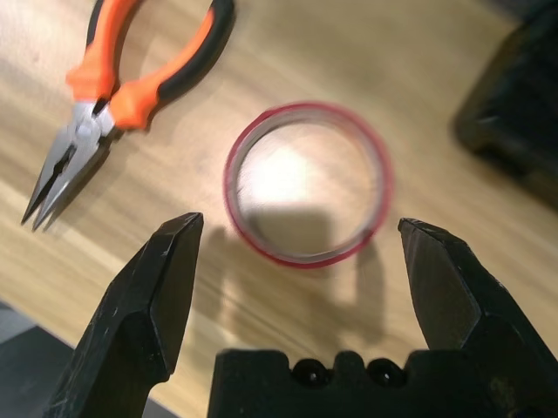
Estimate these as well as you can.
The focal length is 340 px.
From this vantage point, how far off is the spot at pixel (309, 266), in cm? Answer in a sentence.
Measured from the camera, the spot at pixel (309, 266) is 18.8 cm away.

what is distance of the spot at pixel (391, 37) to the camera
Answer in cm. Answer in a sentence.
In camera coordinates, the spot at pixel (391, 37) has a depth of 19.8 cm.

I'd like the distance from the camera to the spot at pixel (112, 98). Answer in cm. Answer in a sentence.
From the viewpoint of this photo, the spot at pixel (112, 98) is 18.4 cm away.

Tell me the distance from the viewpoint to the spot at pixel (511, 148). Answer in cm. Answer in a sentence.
Relative to the camera, the spot at pixel (511, 148) sits at a depth of 16.8 cm.

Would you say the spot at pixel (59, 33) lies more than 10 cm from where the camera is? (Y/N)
Y

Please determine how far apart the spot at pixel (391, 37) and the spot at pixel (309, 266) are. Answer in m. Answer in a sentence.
The estimated distance from the spot at pixel (309, 266) to the spot at pixel (391, 37) is 0.140 m.

